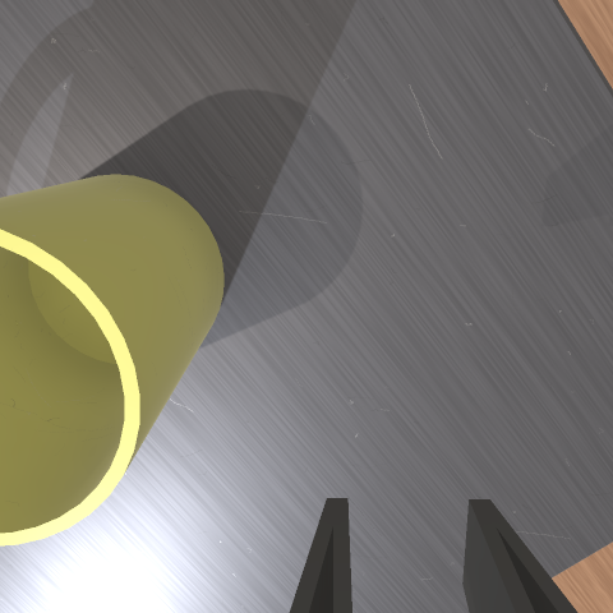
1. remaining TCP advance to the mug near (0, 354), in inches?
3.8 inches
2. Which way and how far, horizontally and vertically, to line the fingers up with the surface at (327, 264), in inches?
left by 0.5 inches / up by 0.3 inches
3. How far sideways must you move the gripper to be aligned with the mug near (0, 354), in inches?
left by 4.3 inches
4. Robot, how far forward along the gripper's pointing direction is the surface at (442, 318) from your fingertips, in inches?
5.2 inches
